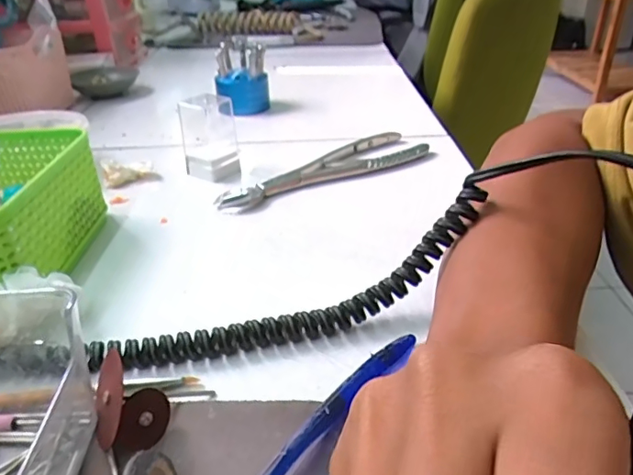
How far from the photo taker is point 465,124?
3.688ft

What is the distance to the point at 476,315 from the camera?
20.7cm

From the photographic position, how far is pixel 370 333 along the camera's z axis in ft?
0.860

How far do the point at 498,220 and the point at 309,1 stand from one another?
1224 mm

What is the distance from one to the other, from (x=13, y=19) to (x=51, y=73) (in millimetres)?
75

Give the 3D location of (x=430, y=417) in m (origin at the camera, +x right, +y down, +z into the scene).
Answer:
(0.023, 0.037, 0.106)

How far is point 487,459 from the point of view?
0.315 feet

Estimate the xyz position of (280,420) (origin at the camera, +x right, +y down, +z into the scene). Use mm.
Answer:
(-15, 75, 211)

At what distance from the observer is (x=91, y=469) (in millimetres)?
196

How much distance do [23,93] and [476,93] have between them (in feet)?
2.602

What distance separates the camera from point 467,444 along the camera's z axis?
0.099 m

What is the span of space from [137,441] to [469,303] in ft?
0.471

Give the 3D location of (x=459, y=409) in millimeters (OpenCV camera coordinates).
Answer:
(29, 35, 106)

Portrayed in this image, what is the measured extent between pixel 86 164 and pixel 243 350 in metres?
0.180

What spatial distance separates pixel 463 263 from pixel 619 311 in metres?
0.351

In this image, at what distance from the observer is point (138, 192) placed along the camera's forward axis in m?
0.411

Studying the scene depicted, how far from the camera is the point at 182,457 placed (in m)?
0.201

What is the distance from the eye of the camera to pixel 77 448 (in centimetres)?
19.9

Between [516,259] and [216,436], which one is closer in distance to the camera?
[216,436]

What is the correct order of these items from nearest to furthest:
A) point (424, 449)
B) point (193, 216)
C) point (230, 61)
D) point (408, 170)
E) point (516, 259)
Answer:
point (424, 449)
point (516, 259)
point (193, 216)
point (408, 170)
point (230, 61)

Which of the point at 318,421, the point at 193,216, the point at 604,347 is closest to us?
the point at 318,421

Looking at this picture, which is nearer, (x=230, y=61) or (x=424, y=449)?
(x=424, y=449)

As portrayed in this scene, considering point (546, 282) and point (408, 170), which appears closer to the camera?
point (546, 282)
